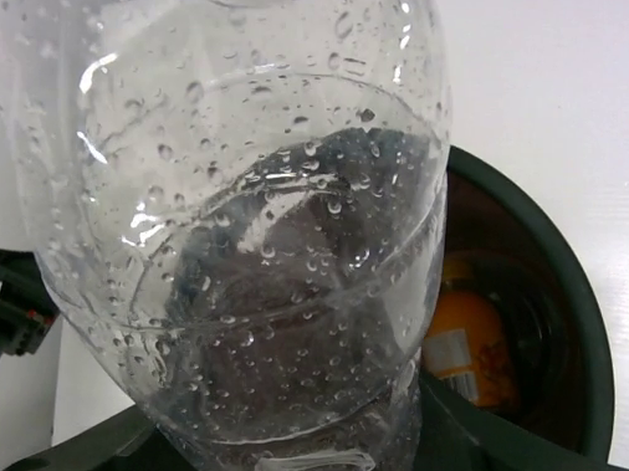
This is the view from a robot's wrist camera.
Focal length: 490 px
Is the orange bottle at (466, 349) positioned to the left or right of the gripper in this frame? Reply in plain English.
Right for the orange bottle at (466, 349).
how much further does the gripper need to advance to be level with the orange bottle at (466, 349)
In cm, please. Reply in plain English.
That'd be 11.3 cm.
